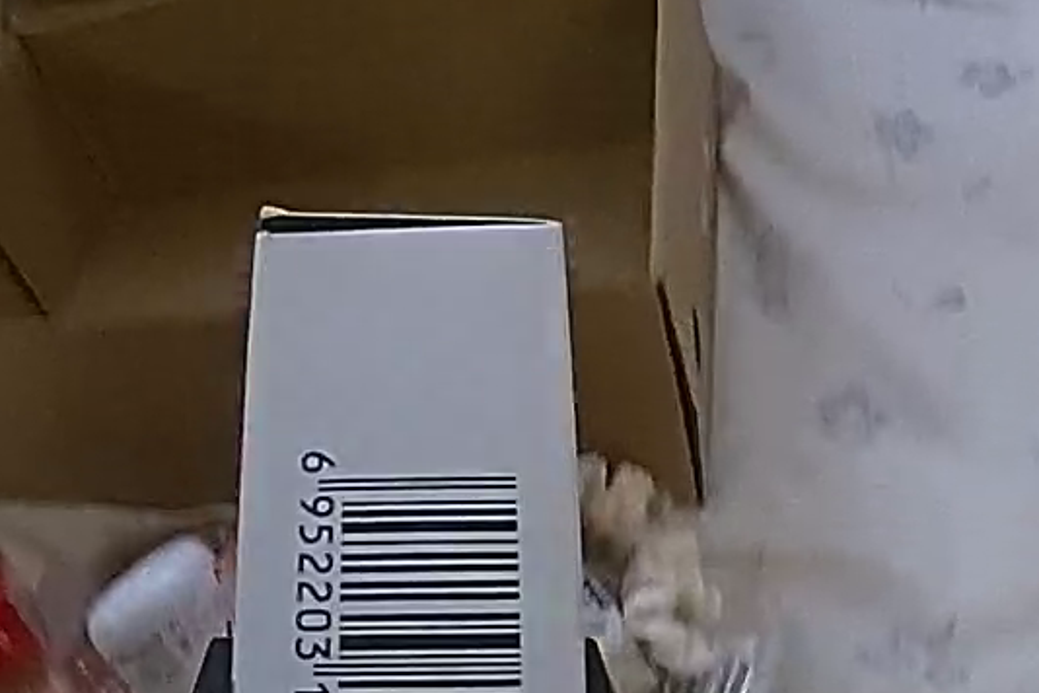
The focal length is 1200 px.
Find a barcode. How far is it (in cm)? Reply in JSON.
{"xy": [429, 553], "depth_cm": 9.5}
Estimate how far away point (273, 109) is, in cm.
48.7
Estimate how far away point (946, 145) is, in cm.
39.8
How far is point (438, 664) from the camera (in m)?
0.091
